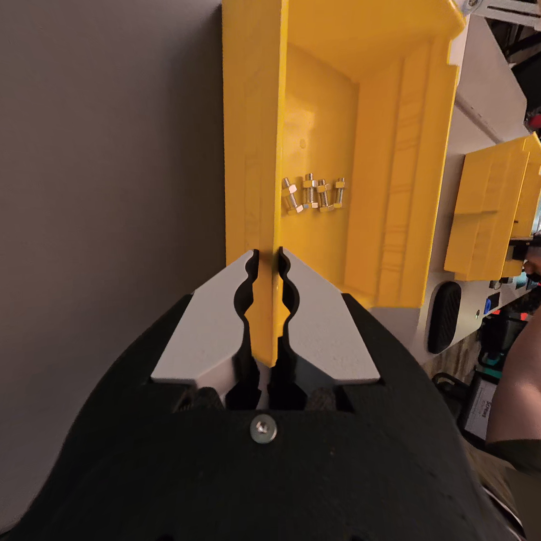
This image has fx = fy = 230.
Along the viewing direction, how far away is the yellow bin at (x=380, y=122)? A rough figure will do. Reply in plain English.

It's 27 centimeters away.

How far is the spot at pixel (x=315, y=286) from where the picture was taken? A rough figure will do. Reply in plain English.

It's about 10 centimeters away.

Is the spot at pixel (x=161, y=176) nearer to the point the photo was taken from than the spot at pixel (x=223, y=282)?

no

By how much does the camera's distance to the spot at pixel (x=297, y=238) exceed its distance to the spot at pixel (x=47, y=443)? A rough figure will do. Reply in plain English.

10 centimeters more distance.

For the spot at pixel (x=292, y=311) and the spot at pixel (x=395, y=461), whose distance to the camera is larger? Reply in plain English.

It's the spot at pixel (x=292, y=311).

